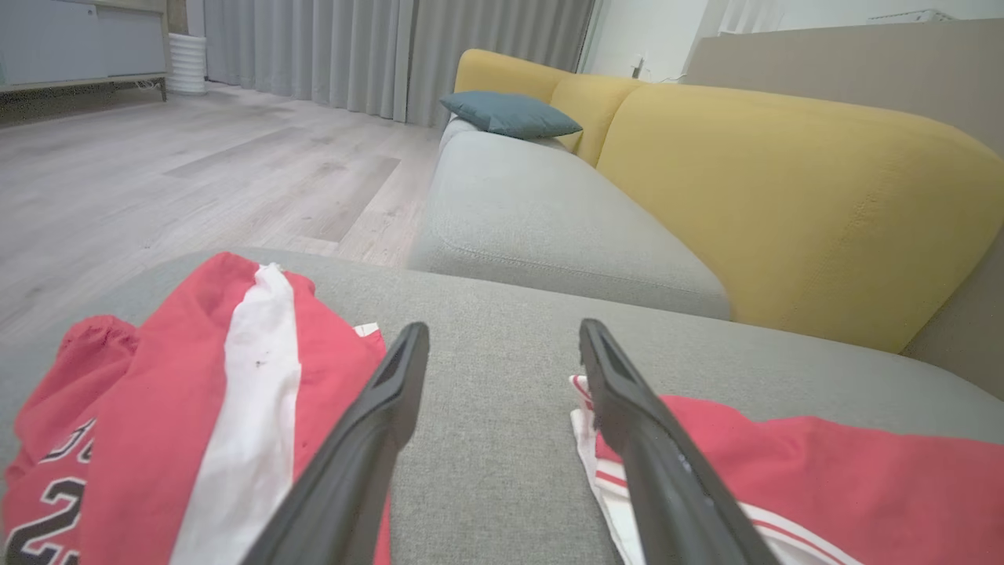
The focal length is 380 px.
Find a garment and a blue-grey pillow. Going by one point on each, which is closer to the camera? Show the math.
Garment: pixel (183, 410), depth ≈ 15.1 cm
Blue-grey pillow: pixel (507, 114), depth ≈ 153.4 cm
Compare the depths: 15.1 < 153.4
Closer to the camera: garment
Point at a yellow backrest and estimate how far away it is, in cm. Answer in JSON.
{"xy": [831, 201], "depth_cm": 56.4}
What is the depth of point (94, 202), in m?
1.075
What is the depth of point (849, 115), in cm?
59.5
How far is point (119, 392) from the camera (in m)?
0.152
